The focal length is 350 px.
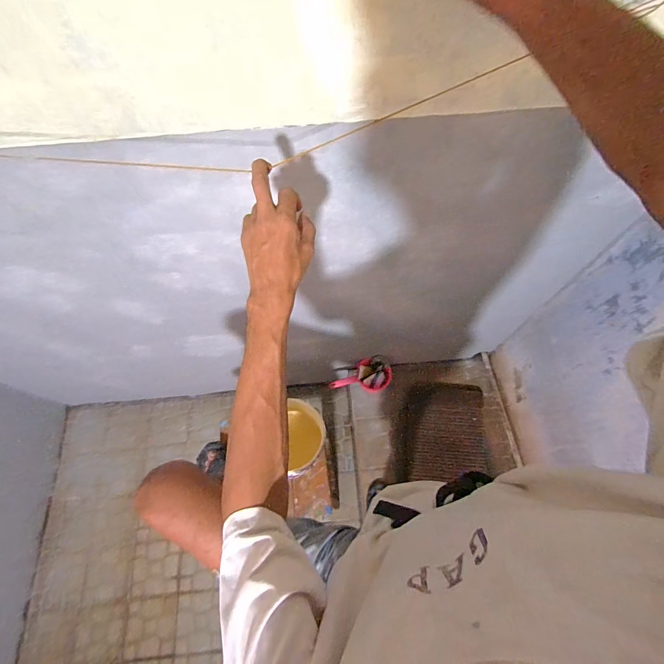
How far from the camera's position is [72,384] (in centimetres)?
151.6

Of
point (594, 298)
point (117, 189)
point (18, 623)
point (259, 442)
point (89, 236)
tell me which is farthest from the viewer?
point (18, 623)

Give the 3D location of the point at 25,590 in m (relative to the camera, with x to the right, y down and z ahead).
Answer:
(-1.262, 1.066, 1.443)

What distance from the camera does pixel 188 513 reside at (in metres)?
0.470

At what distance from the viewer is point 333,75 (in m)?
0.469

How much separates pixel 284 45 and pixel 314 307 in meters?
0.692

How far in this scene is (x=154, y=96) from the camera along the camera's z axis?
0.472m

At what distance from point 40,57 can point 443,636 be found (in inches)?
27.81

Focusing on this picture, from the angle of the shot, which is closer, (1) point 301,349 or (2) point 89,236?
(2) point 89,236

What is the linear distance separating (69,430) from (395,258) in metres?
1.709

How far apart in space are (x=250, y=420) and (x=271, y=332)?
0.311 feet

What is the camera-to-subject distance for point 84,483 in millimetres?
1622

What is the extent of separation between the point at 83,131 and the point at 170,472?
506mm

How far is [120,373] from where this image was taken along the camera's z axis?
1548 millimetres

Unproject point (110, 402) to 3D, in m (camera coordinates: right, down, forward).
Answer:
(-1.053, 0.337, 1.662)

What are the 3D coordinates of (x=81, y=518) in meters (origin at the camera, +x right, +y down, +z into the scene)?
(-1.131, 0.840, 1.580)

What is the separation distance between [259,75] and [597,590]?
0.603 m

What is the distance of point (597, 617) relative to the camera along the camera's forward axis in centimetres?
17.9

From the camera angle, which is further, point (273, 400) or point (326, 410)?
point (326, 410)

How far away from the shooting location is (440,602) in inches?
10.14

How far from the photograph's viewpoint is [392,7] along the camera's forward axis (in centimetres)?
41.3

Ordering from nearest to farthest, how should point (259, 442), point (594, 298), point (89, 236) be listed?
point (259, 442), point (89, 236), point (594, 298)

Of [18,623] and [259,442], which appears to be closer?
[259,442]
